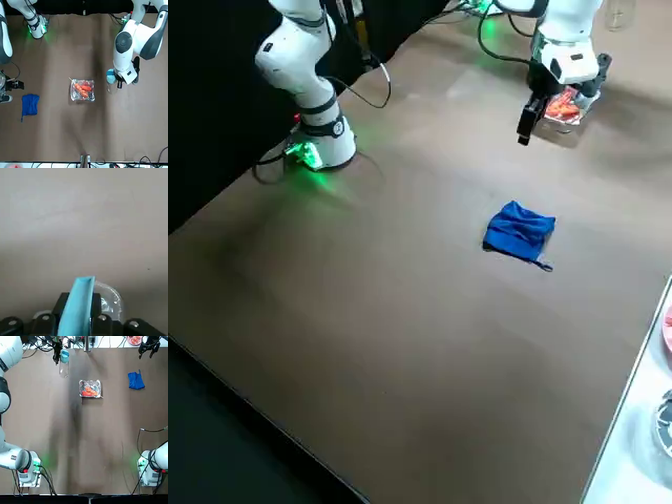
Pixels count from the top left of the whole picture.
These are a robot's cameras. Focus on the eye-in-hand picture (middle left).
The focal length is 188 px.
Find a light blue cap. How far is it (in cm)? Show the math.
Location: (78, 315)
Opposite edges: (61, 314), (90, 317)
Apparent span = sqrt((90 - 61)^2 + (317 - 314)^2) = 29 px
True span ≈ 1.8 cm
Depth = focal length * true span / apparent span = 188 * 1.8 / 29 = 11.7 cm
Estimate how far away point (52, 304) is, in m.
0.456
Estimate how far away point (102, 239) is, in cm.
45.7
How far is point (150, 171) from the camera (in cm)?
45.9
